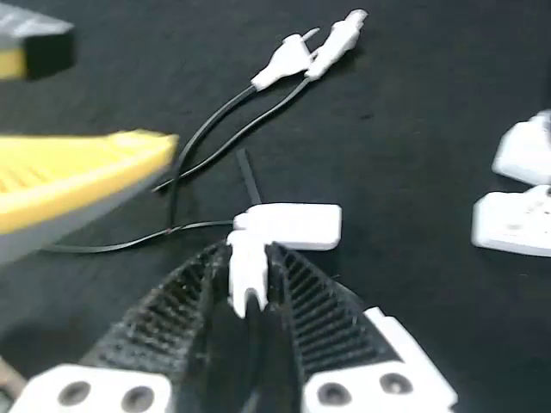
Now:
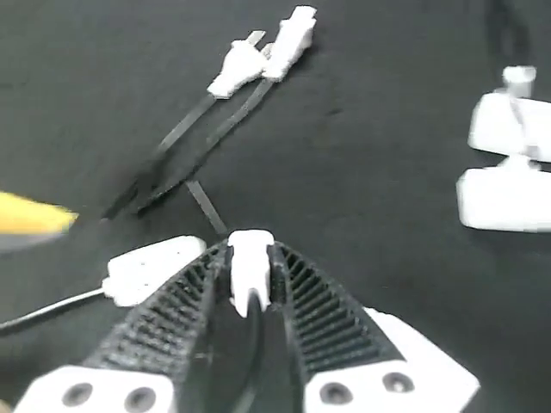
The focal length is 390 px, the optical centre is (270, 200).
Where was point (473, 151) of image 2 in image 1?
[495, 176]
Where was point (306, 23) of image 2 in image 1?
[355, 26]
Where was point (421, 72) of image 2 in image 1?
[457, 90]
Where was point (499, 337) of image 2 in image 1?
[495, 356]
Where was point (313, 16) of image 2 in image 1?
[363, 20]
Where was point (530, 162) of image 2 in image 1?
out of view
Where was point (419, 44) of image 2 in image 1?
[459, 62]
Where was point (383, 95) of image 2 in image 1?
[417, 108]
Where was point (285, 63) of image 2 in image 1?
[326, 62]
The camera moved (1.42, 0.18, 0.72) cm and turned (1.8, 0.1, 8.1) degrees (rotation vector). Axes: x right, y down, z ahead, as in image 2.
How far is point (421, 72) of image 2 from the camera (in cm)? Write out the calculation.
In image 1: (457, 90)
Lens distortion: small
Corrected for the turn = (457, 90) rotated by (-1.8, -0.1, -8.1) degrees = (438, 78)
Shift in x = 438 - 421 = 17 px
Pixels from centre = 438 - 270 = 168 px
Depth = (focal length * move right - pixels from centre * move ahead) / shift = (390 * 1.42 - 168 * 0.72) / 17 = (553.8 - 120.96) / 17 = 432.84 / 17 = 25.5 cm
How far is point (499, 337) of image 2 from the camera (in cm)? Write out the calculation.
In image 1: (495, 356)
Lens distortion: small
Corrected for the turn = (495, 356) rotated by (-1.8, -0.1, -8.1) degrees = (518, 336)
Shift in x = 518 - 499 = 19 px
Pixels from centre = 518 - 270 = 248 px
Depth = (focal length * move right - pixels from centre * move ahead) / shift = (390 * 1.42 - 248 * 0.72) / 19 = (553.8 - 178.56) / 19 = 375.24 / 19 = 19.7 cm
